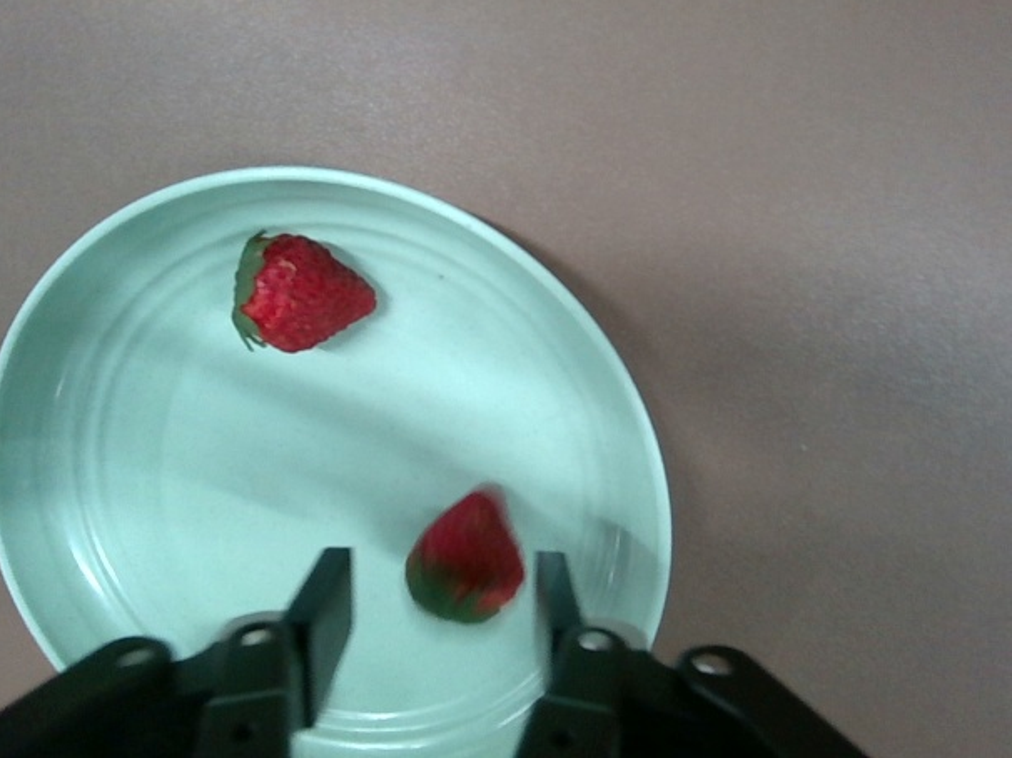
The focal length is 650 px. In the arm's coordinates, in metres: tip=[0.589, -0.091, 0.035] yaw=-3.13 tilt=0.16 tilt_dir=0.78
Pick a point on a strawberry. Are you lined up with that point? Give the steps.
Strawberry: pixel (466, 560)
Spot straight below the gripper: (451, 579)
Error right in the image ≈ 0.005 m
Error up in the image ≈ 0.006 m
Image right, in the arm's axes = (cos(yaw), sin(yaw)) = (cos(-3.13), sin(-3.13)) = (-1.000, -0.012)
Image up, in the arm's axes = (-sin(yaw), cos(yaw)) = (0.012, -1.000)
Move = error right · image right + error up · image up = 0.005 · (-1.000, -0.012) + 0.006 · (0.012, -1.000) = (-0.005, -0.006) m
Goal = tip + move = (0.589, -0.091) + (-0.005, -0.006) = (0.584, -0.097) m
Length of the move = √((-0.005)² + (-0.006)²) = 0.008 m
Lined up (within 0.02 m)? 0.008 < 0.02, so yes
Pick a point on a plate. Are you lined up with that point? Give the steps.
Plate: pixel (127, 459)
Spot straight below the gripper: (451, 579)
Error right in the image ≈ -0.105 m
Error up in the image ≈ 0.026 m
Image right, in the arm's axes = (cos(yaw), sin(yaw)) = (cos(-3.13), sin(-3.13)) = (-1.000, -0.012)
Image up, in the arm's axes = (-sin(yaw), cos(yaw)) = (0.012, -1.000)
Move = error right · image right + error up · image up = -0.105 · (-1.000, -0.012) + 0.026 · (0.012, -1.000) = (0.105, -0.025) m
Goal = tip + move = (0.589, -0.091) + (0.105, -0.025) = (0.694, -0.116) m
Length of the move = √(0.105² + (-0.025)²) = 0.108 m
Lined up (within 0.02 m)? 0.108 ≥ 0.02, so no
